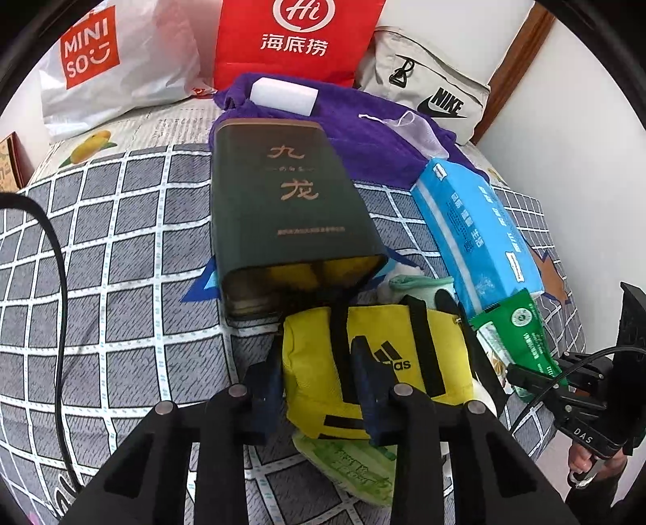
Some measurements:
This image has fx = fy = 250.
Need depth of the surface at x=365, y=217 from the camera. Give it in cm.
approximately 12.0 centimetres
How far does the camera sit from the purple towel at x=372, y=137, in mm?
approximately 286 millimetres
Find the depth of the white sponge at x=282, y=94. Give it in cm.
approximately 23.8 centimetres
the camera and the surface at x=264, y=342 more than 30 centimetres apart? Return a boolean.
false
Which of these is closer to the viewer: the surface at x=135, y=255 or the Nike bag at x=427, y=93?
the surface at x=135, y=255
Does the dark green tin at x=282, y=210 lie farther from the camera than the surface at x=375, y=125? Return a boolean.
false
